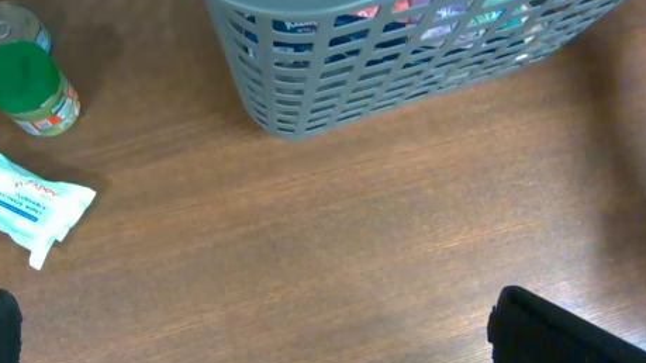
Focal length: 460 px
[request] L/R offset to the container located at (21, 80) from the tips?
A: 0.23 metres to the right
B: 0.23 metres to the left
[reply] B
